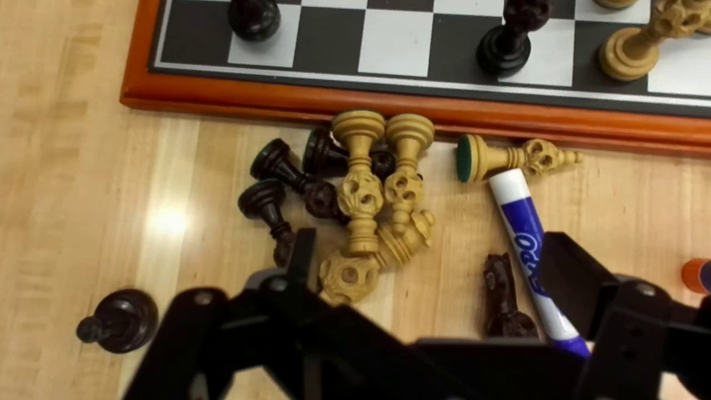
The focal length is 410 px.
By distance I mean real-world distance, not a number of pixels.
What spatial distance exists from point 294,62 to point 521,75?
0.130m

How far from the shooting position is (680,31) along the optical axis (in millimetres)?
181

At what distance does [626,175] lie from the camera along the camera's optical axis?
0.776 ft

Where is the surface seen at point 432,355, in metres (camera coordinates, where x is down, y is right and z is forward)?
(0.032, 0.016, 0.085)

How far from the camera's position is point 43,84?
0.272m

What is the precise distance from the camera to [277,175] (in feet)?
0.757

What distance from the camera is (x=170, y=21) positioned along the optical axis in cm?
25.1

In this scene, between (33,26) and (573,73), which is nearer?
(573,73)

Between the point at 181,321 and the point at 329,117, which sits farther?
the point at 329,117

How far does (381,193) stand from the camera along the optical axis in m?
0.216

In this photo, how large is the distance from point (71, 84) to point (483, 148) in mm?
266

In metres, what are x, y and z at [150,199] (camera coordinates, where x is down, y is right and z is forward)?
(-0.001, -0.128, 0.255)

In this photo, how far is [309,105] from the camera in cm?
23.8

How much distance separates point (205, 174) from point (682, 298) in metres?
0.285

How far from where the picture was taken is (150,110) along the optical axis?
0.862 ft

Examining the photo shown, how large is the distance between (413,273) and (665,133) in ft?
0.512
